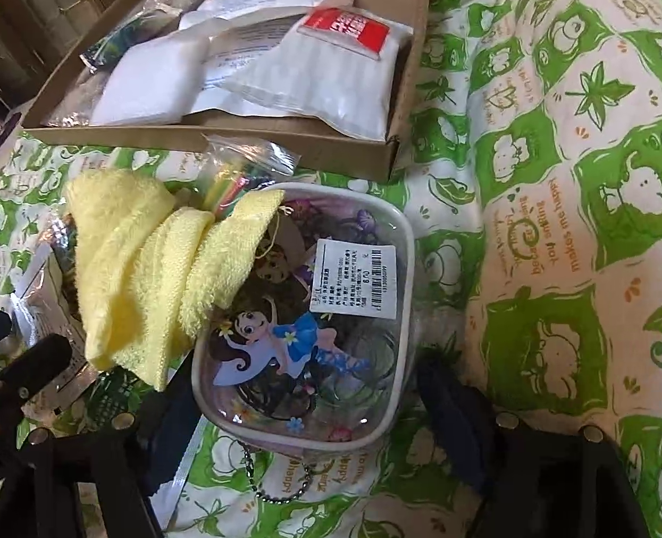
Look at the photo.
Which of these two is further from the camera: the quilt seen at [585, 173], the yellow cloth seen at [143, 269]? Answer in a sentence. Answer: As for the quilt seen at [585, 173] and the yellow cloth seen at [143, 269], the farther away is the yellow cloth.
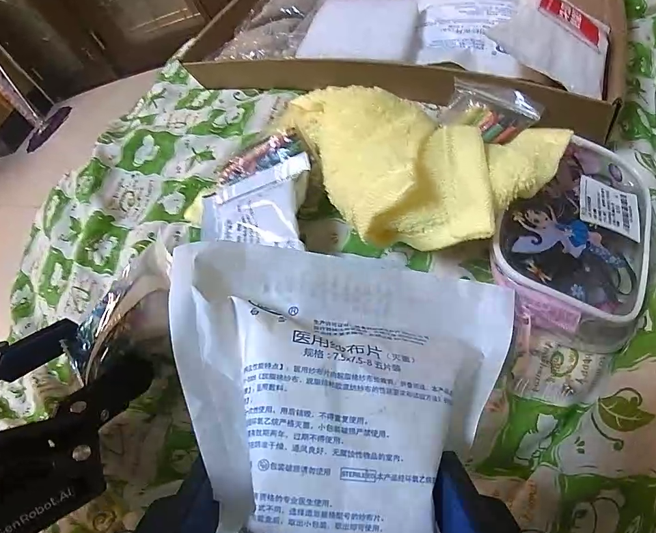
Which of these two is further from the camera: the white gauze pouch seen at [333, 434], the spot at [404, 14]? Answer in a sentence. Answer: As for the white gauze pouch seen at [333, 434] and the spot at [404, 14], the farther away is the spot at [404, 14].
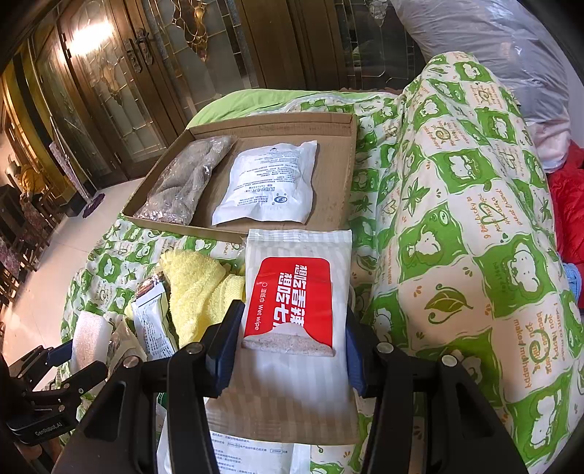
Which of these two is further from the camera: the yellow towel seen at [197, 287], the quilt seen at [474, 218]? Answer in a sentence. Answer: As for the yellow towel seen at [197, 287] and the quilt seen at [474, 218], the farther away is the yellow towel.
